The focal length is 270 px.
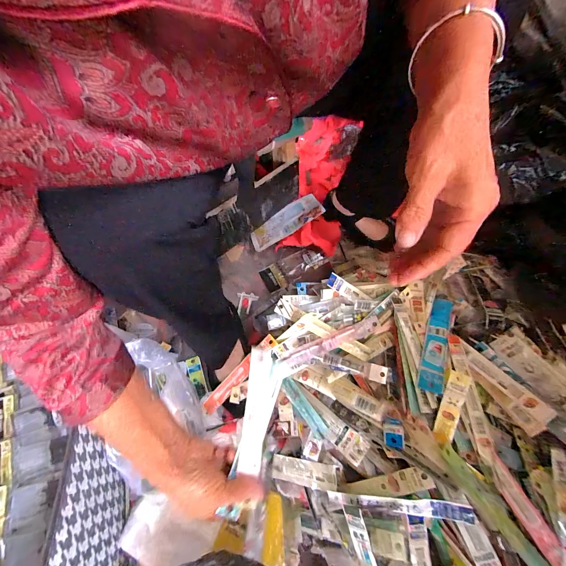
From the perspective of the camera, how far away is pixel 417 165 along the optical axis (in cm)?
17.7

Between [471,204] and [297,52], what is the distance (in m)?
0.14

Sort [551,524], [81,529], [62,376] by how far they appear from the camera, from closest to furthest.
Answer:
[62,376] < [81,529] < [551,524]

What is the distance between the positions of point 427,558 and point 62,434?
551 millimetres

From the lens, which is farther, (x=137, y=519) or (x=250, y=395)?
(x=137, y=519)

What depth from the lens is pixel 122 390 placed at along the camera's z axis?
27.2 centimetres

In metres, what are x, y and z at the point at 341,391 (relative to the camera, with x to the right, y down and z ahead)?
(0.094, 0.174, 0.429)

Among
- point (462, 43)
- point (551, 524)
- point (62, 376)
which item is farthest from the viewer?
point (551, 524)

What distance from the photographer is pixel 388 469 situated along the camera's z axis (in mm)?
386

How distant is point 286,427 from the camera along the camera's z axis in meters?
0.43

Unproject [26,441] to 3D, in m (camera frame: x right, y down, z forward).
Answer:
(-0.397, 0.246, 0.415)

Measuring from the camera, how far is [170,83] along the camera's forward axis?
0.14m

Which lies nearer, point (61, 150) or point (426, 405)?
point (61, 150)

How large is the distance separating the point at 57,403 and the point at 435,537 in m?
0.51

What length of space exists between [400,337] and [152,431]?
373 millimetres

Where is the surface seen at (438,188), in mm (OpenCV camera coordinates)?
(103, -63, 178)

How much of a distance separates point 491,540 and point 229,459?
34.4 centimetres

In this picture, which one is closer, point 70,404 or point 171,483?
point 70,404

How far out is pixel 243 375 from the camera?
0.47m

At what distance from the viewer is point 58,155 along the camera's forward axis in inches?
4.18

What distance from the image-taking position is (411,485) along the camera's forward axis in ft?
1.18

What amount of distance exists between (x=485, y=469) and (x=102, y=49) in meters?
0.57

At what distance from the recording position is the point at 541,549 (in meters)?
0.34
